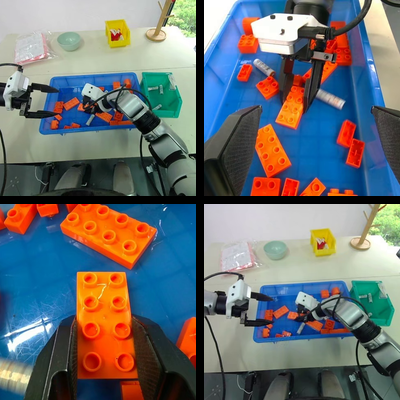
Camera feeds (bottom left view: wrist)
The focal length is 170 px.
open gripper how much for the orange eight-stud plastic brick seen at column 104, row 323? 0.029 metres
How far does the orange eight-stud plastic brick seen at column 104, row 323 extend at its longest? 0.063 metres
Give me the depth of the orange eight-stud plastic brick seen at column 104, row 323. 0.092 metres
